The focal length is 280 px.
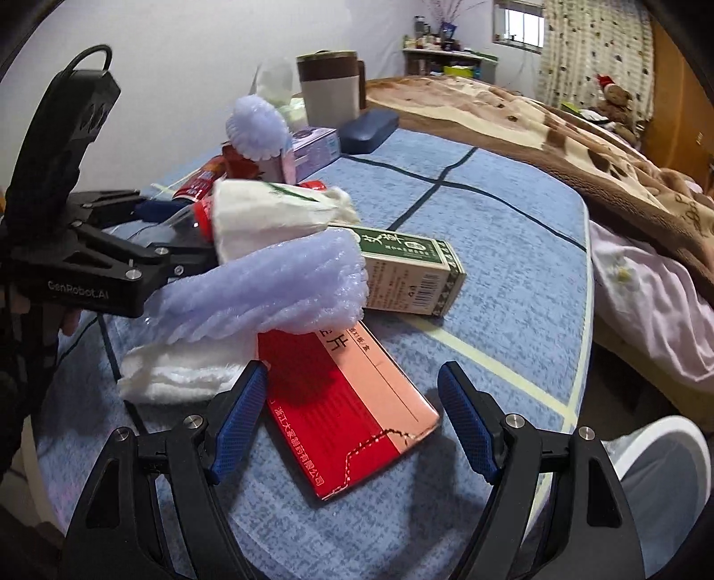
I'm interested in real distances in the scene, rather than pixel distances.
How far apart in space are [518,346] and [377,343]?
81 mm

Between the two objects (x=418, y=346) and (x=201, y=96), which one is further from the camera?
(x=201, y=96)

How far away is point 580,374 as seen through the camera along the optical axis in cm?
11.2

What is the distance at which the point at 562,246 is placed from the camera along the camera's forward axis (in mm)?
176

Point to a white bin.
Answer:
[661, 482]

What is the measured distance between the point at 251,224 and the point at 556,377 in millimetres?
180

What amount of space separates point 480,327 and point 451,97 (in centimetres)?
93.9

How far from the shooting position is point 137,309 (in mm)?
84

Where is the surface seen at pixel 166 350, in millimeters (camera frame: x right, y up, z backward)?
(-94, -28, -116)

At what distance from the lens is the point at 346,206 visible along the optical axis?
147mm

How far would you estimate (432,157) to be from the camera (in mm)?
278

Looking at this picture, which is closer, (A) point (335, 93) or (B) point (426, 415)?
(B) point (426, 415)

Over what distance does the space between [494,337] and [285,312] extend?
4.32 inches

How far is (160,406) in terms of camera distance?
121mm

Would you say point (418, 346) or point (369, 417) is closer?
point (369, 417)

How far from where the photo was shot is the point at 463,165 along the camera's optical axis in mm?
264

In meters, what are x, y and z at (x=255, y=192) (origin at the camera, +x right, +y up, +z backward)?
(-0.051, 0.055, -0.133)

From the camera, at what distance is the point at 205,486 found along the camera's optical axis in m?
0.047
